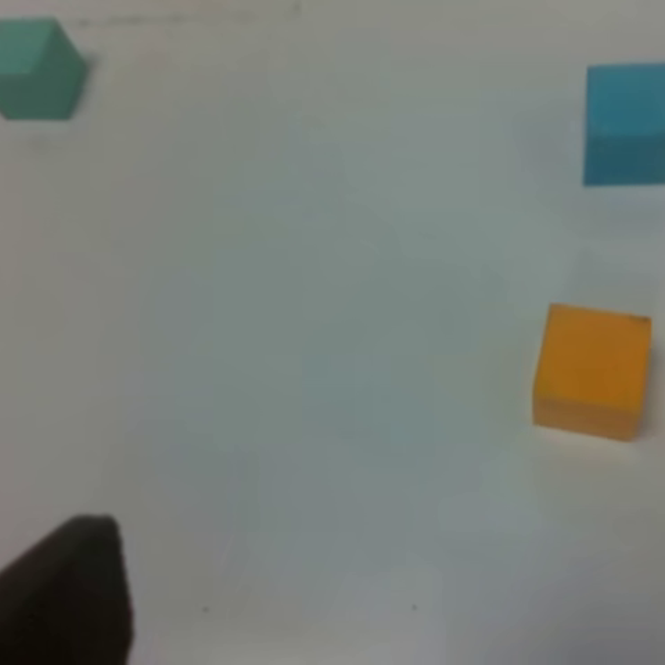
<question>Under 10 centimeters from my fingertips to the loose orange cube seen at (592,369)?</question>
<answer>no</answer>
<question>Is the loose sky-blue cube seen at (633,121) to the gripper's left or to its right?</question>
<answer>right</answer>
<question>Would a 13 centimeters advance of the TCP along its approach vector fall short of the loose sky-blue cube seen at (633,121)?</question>
<answer>yes</answer>
<question>which way in the cam pic up or down so the jaws face the loose sky-blue cube seen at (633,121)</question>
<answer>up</answer>
